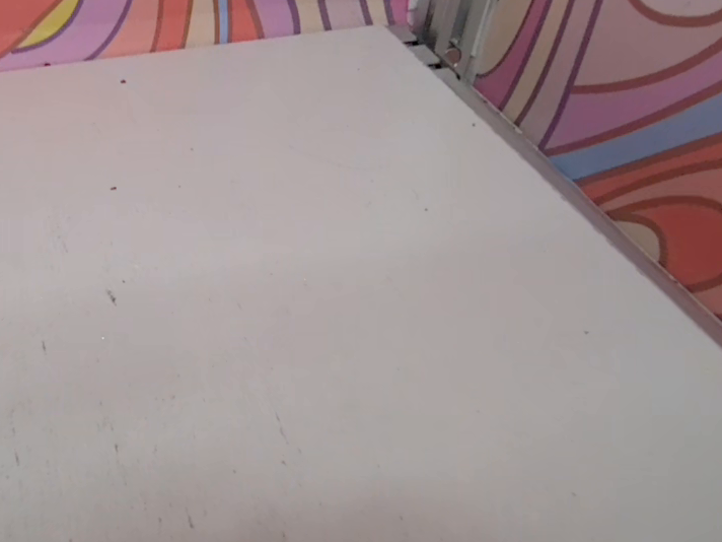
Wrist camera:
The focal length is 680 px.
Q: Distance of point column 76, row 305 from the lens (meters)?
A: 0.232 m
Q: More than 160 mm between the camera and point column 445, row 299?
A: yep
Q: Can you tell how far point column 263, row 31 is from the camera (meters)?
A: 0.436 m
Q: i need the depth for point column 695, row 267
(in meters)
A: 0.361 m
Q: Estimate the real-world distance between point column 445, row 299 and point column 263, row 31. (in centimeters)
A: 24.2 cm
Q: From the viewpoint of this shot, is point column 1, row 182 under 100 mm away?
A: nope
